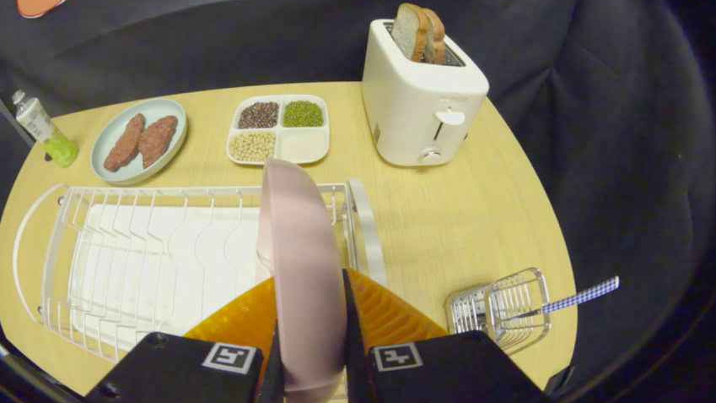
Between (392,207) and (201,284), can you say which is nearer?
(201,284)

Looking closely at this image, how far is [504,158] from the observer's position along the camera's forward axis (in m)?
0.482

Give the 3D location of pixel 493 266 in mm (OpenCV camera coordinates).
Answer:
(208, 118, 365)

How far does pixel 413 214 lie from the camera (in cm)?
39.4

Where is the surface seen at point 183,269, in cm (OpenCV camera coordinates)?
(-22.3, 11.2, 29.5)

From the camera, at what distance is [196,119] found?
1.454ft

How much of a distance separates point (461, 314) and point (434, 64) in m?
0.378

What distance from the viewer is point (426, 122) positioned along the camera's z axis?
1.114ft

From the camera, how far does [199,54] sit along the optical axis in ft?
1.473

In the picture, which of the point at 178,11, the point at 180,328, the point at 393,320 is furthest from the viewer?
the point at 178,11

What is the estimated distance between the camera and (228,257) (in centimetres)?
31.5

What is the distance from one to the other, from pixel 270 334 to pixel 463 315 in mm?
280

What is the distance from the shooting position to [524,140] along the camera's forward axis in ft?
2.866

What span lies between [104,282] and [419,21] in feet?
2.059

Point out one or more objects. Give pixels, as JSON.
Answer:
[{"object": "pale pink plate", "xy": [298, 254]}]

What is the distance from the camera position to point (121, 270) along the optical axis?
0.871ft

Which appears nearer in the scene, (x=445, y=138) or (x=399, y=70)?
(x=399, y=70)

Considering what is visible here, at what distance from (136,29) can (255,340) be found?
2.275 feet
